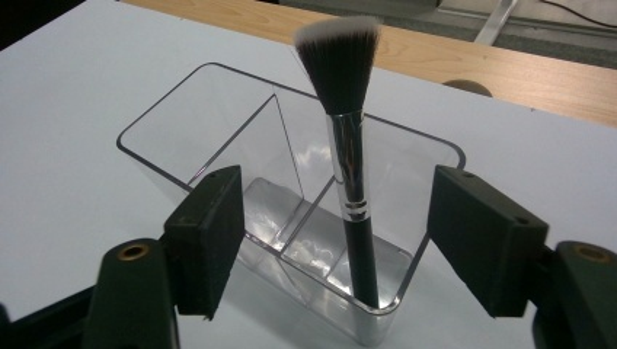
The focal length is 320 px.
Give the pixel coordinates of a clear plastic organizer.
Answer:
(220, 122)

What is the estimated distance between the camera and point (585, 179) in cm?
20.2

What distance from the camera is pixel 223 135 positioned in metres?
0.184

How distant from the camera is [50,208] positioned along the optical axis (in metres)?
0.251

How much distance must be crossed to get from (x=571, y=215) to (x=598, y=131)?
7.7cm

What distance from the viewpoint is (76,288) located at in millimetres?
208

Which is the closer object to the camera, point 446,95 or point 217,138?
point 217,138

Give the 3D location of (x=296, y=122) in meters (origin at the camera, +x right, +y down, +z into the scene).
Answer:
(-0.006, -0.025, 0.154)

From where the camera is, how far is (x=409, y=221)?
0.169 meters

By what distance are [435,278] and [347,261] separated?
0.169 feet

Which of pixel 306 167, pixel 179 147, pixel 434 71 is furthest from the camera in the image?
pixel 434 71

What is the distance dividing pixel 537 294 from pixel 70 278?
0.853 feet

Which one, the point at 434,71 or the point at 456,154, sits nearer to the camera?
the point at 456,154

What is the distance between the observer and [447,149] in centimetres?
10.6

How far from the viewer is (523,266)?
67 millimetres

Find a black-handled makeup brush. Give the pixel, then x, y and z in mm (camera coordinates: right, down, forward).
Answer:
(349,162), at (16, -5, 121)

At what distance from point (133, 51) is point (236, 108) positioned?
280 mm

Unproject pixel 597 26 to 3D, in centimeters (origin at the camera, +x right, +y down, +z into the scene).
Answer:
(111.8, -57.0, 121.9)

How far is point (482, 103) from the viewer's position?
249 mm
